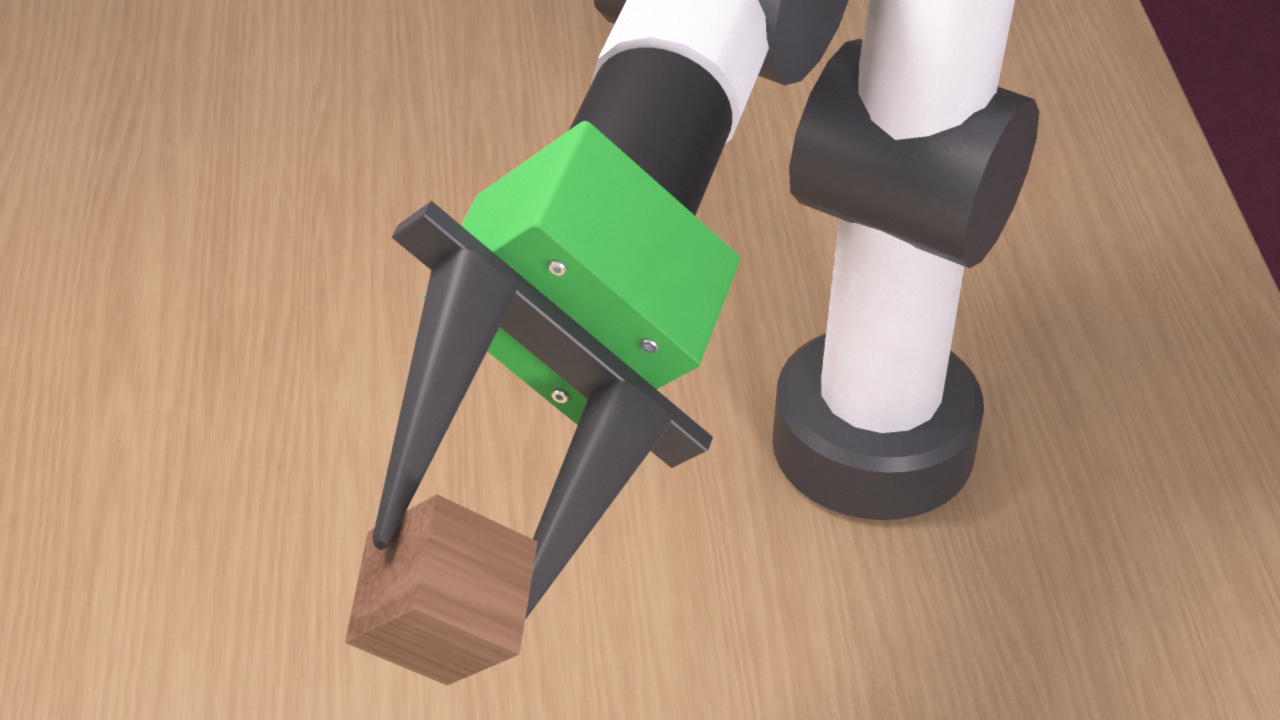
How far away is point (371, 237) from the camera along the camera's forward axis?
0.926m

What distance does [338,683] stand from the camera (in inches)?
29.53

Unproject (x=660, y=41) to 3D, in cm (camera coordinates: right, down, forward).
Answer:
(0.6, -9.4, 61.9)

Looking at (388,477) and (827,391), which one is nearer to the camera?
(388,477)

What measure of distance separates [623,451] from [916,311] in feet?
0.734

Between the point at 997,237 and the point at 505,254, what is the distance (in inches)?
9.82

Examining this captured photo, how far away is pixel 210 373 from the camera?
0.862 m

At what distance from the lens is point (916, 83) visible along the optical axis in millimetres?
688

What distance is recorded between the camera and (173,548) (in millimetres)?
794

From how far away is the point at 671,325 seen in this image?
562 mm

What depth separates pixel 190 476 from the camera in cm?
82.1

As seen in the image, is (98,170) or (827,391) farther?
(98,170)

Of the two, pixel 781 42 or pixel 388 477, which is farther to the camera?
pixel 781 42

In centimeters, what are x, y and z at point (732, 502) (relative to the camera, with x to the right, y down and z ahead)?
(3.6, 5.6, 81.7)

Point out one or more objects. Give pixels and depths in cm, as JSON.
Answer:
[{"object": "cube", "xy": [443, 593], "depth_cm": 49.6}]

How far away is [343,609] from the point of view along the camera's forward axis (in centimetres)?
77.4

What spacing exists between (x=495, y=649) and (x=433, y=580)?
0.93 inches

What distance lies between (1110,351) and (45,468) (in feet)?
1.442
